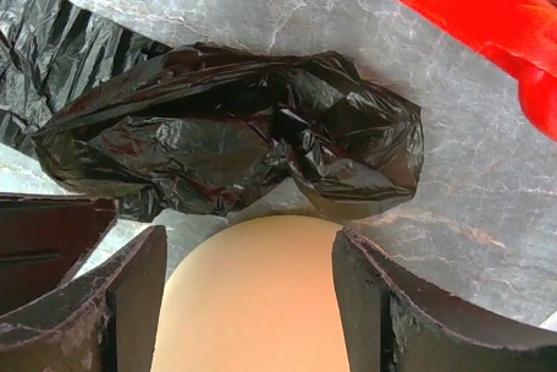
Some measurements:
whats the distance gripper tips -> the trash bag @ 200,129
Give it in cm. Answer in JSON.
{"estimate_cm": 14.1}
